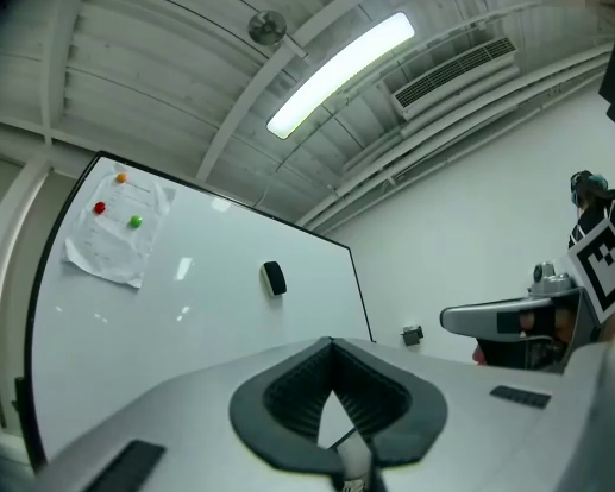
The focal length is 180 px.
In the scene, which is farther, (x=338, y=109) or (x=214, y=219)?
(x=338, y=109)

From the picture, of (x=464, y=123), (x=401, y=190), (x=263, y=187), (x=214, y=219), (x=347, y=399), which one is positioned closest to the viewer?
(x=347, y=399)

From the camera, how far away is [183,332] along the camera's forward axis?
0.35 metres

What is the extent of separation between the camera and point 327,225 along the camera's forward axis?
2433 mm

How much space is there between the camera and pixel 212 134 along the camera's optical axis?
1417mm

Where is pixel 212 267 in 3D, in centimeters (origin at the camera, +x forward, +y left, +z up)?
(47.5, 26.4, -5.8)

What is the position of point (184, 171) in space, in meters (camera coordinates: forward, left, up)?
(1.566, 1.212, 0.729)

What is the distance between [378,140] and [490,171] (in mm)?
1138

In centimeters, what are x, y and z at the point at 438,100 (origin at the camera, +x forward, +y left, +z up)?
(107.8, -108.6, 130.6)

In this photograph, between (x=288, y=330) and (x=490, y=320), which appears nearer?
(x=490, y=320)

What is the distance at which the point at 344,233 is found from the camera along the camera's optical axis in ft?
7.34

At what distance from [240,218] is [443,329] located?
1.70m

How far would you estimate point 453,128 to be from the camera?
113.1 cm

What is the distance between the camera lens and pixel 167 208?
1.449ft

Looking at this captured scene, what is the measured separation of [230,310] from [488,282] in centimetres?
174.7

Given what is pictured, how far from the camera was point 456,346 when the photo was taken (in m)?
1.06

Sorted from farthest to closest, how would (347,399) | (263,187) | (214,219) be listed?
(263,187), (214,219), (347,399)

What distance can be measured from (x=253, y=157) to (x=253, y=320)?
1.69 meters

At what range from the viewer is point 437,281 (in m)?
1.33

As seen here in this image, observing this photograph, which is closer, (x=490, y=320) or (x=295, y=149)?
(x=490, y=320)

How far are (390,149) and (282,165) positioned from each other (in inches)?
43.04

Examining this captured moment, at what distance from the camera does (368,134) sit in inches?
62.00

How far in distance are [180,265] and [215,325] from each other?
17.4 centimetres
